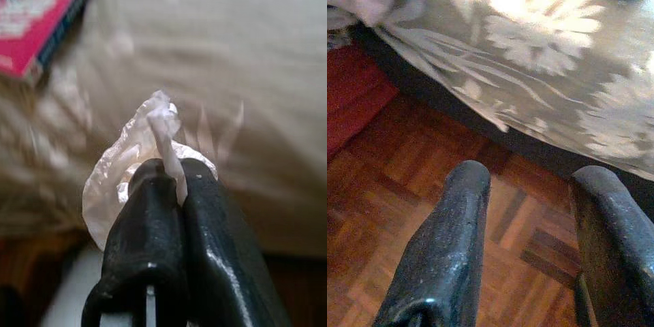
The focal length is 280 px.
Question: Give an estimate of the distance between the parquet floor @ (393, 205) and the spot at (647, 45). Round it. Say it as you would aloud.
Answer: Twenty-five inches.

Question: So how far away from us is the spot at (378, 279) in this picture? Round it. Say it as you would aloud.
Answer: Twenty-five inches.

Question: camera to the parquet floor @ (393, 205) distance pls
Round it. Say it as you would aloud.
Answer: Twenty-seven inches.

Question: i need the depth for the spot at (459, 187)
Round it. Say it as you would aloud.
Answer: Three inches.

